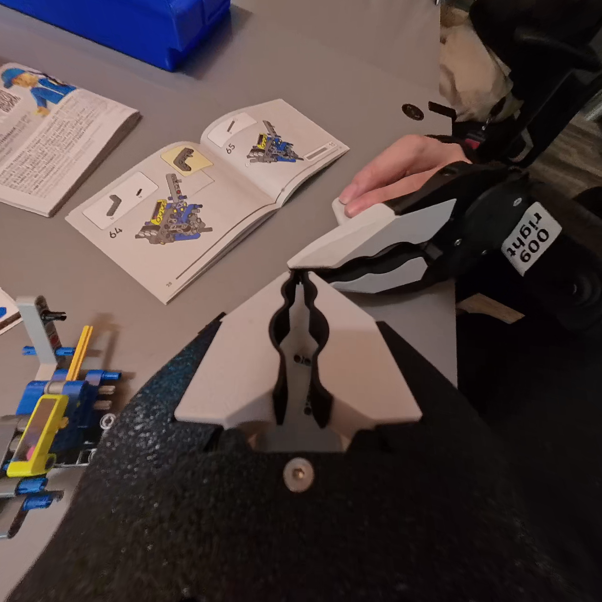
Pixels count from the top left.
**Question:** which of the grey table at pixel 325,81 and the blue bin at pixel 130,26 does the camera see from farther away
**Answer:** The grey table

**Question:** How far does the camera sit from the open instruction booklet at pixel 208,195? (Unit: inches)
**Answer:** 8.4 inches

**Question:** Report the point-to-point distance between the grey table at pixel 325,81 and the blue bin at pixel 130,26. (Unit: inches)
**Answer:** 8.8 inches

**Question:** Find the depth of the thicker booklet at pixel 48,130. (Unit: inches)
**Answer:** 8.2 inches

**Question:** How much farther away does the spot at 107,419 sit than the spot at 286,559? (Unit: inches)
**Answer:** 3.7 inches

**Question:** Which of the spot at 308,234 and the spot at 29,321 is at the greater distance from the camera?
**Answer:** The spot at 308,234

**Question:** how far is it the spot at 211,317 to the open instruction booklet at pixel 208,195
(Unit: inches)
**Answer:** 4.1 inches

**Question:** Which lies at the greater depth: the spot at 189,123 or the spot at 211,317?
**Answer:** The spot at 189,123

